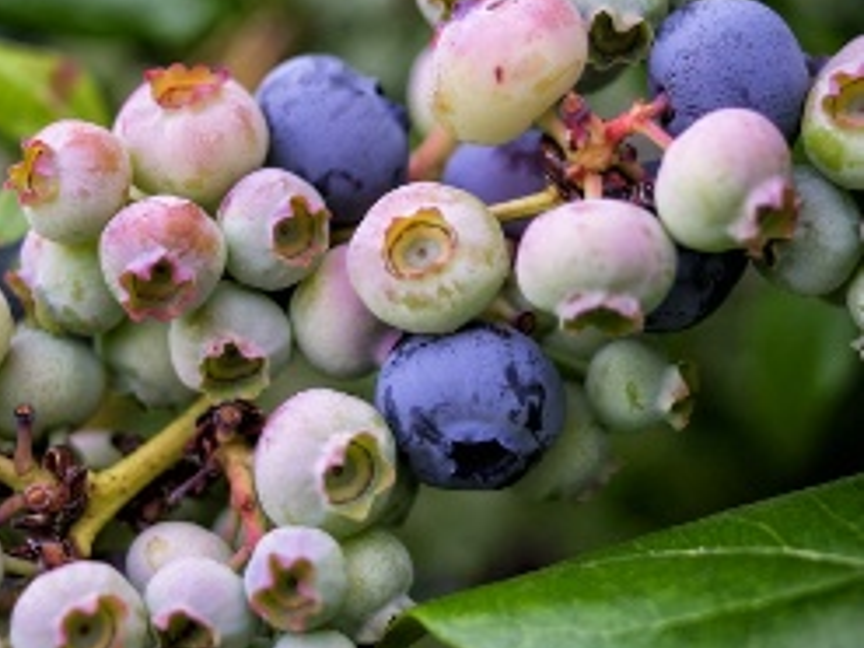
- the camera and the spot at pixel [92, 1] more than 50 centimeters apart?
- No
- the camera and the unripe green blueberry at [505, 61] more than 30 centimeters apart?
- No
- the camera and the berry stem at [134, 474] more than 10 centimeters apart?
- Yes
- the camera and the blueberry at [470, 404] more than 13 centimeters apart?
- Yes
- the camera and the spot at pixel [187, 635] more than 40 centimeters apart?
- No
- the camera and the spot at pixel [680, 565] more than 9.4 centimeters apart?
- Yes
